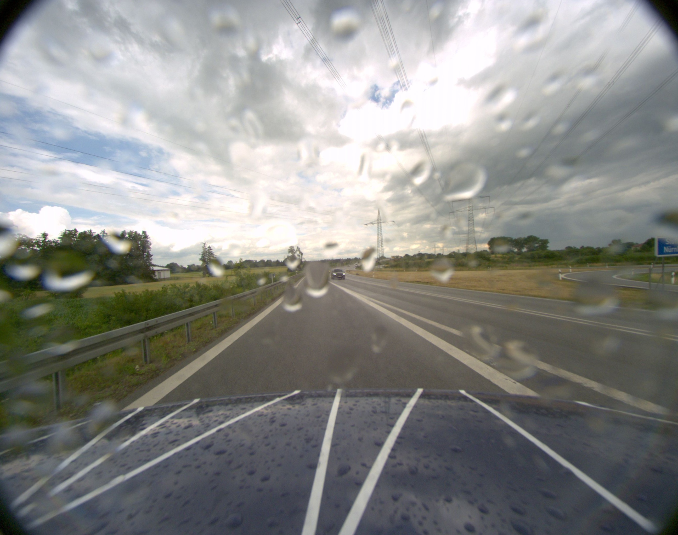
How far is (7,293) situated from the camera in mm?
48206

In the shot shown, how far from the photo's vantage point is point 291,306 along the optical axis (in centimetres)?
1079

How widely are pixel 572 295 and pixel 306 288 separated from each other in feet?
57.2

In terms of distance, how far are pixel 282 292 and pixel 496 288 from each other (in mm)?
16085

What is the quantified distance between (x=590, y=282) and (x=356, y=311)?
24.0m

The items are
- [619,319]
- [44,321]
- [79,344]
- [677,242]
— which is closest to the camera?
[619,319]

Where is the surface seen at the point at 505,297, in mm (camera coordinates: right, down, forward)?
(8829, 1451, 12713)

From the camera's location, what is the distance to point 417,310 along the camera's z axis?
871cm

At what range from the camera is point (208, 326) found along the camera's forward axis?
7473 millimetres

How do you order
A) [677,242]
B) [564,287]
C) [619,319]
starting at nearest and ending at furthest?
[619,319] → [677,242] → [564,287]

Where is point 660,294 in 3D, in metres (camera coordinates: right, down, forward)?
(17.36, 1.29, 12.90)

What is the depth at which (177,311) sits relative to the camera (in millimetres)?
9283

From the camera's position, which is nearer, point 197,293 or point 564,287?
point 197,293

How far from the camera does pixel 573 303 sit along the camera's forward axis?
10222 mm

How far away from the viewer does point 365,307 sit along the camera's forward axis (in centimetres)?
969

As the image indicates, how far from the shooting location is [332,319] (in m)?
7.72

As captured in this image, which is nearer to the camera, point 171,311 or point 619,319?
point 619,319

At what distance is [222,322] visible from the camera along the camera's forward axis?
8.28 meters

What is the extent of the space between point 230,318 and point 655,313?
1465cm

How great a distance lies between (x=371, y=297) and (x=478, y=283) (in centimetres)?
1614

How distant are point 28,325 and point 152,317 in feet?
12.2

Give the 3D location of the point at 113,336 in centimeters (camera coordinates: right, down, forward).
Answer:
(-672, 197, 704)

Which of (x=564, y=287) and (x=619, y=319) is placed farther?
(x=564, y=287)
